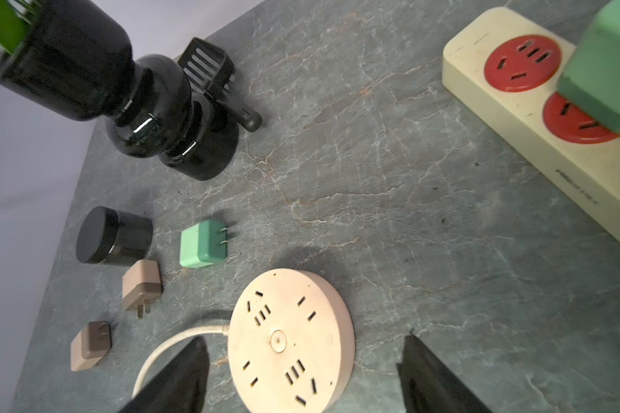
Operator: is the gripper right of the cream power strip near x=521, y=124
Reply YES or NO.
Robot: NO
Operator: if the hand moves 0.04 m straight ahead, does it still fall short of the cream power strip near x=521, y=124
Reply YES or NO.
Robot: YES
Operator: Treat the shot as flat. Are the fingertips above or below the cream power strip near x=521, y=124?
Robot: below
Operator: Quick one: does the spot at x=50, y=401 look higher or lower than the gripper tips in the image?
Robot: lower
